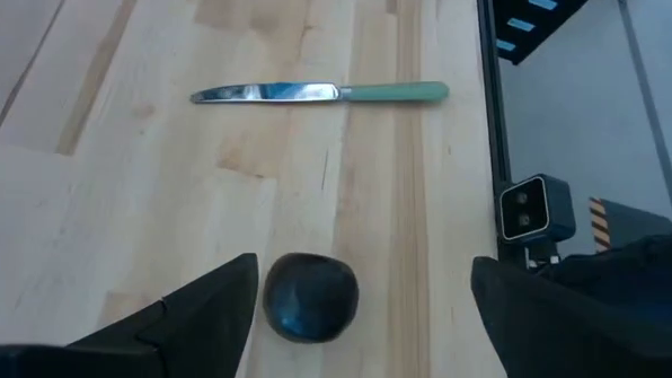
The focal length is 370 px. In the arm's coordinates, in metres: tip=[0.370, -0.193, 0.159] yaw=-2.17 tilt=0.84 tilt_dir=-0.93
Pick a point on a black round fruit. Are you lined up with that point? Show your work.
Black round fruit: at (311, 296)
Going straight down, the gripper lands at: (289, 316)
Gap right in the image ≈ 0.010 m
Gap up in the image ≈ 0.010 m
Image right, in the arm's axes = (cos(yaw), sin(yaw)) = (cos(-2.17), sin(-2.17)) = (-0.564, -0.826)
Image up, in the arm's axes = (-sin(yaw), cos(yaw)) = (0.826, -0.564)
Move = gap right × image right + gap up × image up = 0.010 × (-0.564, -0.826) + 0.010 × (0.826, -0.564) = (0.003, -0.014) m
Target = tip + move = (0.370, -0.193) + (0.003, -0.014) = (0.373, -0.207) m
Distance to move = √(0.003² + (-0.014)²) = 0.014 m
Lined up (within 0.02 m)? 0.014 < 0.02, so yes
